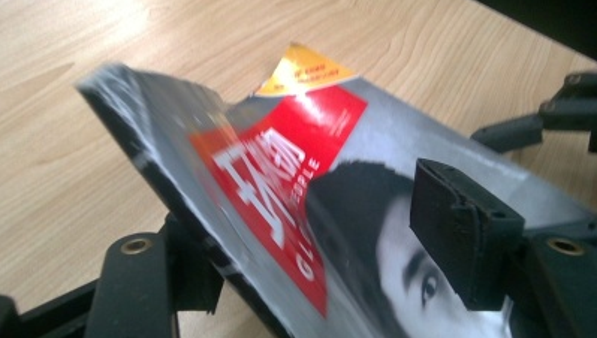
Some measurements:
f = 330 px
Need depth of pixel (334, 259) from the camera.
6.4 inches
Is pixel (395, 168) out past 4 inches from the camera?
yes
Can you tell how far the yellow slip at pixel (304, 69) is from the camera?
8.4 inches
What's the distance to pixel (298, 3) from the camera position?
10.8 inches
how much further back is pixel (344, 39) compared to pixel (123, 250)
7.8 inches
What distance separates pixel (193, 269) from the camera?
2.8 inches
If I'm looking through this camera, how far away is pixel (373, 77)?
9.7 inches
